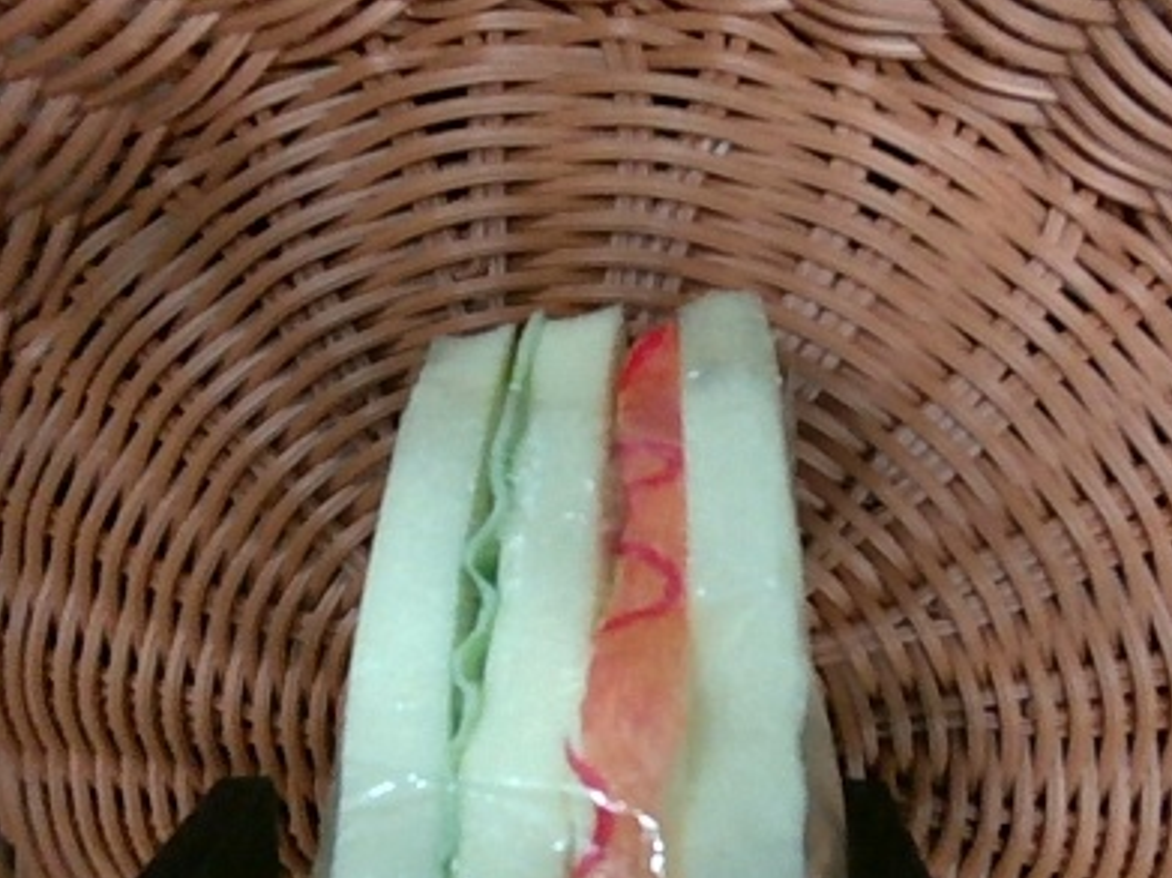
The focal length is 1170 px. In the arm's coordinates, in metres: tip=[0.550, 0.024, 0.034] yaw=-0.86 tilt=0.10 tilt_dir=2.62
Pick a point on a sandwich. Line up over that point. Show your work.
Sandwich: pixel (580, 729)
Where the gripper would land: (581, 750)
Error right in the picture ≈ 0.010 m
Error up in the picture ≈ 0.033 m
Picture right, in the arm's axes = (cos(yaw), sin(yaw)) = (cos(-0.86), sin(-0.86)) = (0.652, -0.758)
Picture up, in the arm's axes = (-sin(yaw), cos(yaw)) = (0.758, 0.652)
Move = error right × picture right + error up × picture up = 0.010 × (0.652, -0.758) + 0.033 × (0.758, 0.652) = (0.032, 0.014) m
Target = tip + move = (0.550, 0.024) + (0.032, 0.014) = (0.582, 0.038) m
Distance to move = √(0.032² + 0.014²) = 0.035 m
Lined up already (within 0.02 m)? 0.035 ≥ 0.02, so no
